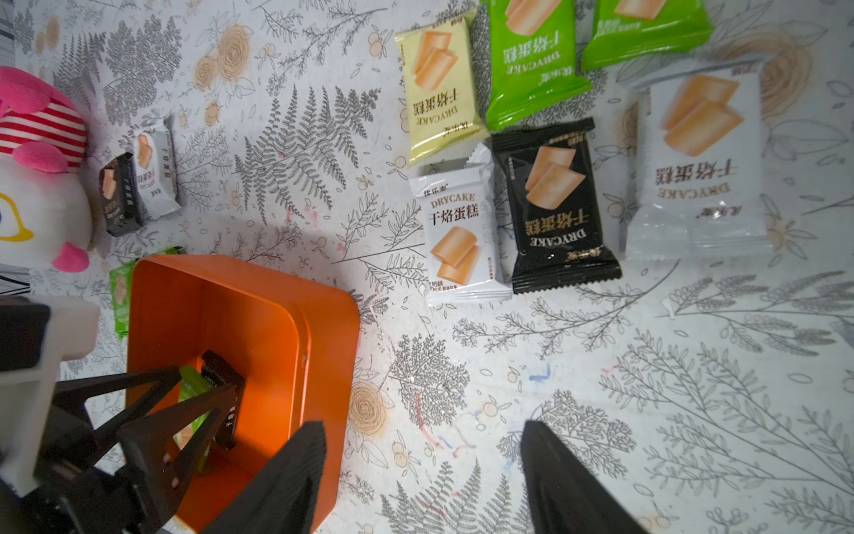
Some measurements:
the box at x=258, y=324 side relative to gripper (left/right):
left
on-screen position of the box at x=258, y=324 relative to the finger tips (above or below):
above
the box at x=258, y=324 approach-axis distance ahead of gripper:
0.16 metres
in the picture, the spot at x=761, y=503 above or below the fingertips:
below
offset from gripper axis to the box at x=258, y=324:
0.15 metres left, 0.08 metres down
